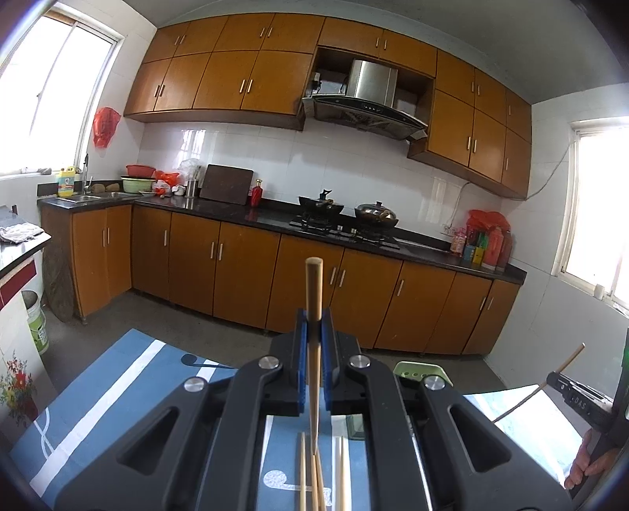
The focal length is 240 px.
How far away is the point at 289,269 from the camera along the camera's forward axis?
1.461 metres

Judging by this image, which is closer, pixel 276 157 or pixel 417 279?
pixel 417 279

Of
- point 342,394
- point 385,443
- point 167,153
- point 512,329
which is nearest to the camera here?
point 385,443

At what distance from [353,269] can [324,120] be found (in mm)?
1218

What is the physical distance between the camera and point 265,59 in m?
1.296

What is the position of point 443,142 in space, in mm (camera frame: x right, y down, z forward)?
(935, -824, 1422)

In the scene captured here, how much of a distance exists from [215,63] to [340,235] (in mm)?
1654

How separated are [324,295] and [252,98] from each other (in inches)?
56.65

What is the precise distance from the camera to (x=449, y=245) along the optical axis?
1958 millimetres

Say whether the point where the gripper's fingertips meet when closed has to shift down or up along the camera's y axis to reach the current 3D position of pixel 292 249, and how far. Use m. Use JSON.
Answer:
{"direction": "up", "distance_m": 0.077}

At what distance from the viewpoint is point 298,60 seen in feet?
4.271

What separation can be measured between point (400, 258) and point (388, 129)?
998 mm

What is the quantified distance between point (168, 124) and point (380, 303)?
2.444 meters

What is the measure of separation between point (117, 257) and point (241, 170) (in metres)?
1.203

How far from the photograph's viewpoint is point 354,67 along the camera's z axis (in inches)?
53.55

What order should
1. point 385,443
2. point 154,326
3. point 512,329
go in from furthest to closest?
point 512,329, point 154,326, point 385,443

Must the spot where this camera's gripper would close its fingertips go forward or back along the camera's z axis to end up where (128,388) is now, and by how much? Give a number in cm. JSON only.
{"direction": "forward", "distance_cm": 15.6}

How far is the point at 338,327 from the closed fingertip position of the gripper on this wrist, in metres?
1.507

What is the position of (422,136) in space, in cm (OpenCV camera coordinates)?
(79.9, -88.5, 149.7)

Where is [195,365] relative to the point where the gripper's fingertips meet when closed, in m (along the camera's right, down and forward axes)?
(-0.242, 0.188, 0.286)

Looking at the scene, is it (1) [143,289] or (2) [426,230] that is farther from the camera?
(2) [426,230]

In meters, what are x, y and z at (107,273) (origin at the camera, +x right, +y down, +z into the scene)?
(-1.438, 0.120, 1.220)

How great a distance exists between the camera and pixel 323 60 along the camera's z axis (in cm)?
147.1

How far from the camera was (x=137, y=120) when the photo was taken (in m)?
1.575

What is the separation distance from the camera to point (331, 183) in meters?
1.887

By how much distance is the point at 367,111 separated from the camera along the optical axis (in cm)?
134.1

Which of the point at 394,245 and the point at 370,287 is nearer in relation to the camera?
the point at 370,287
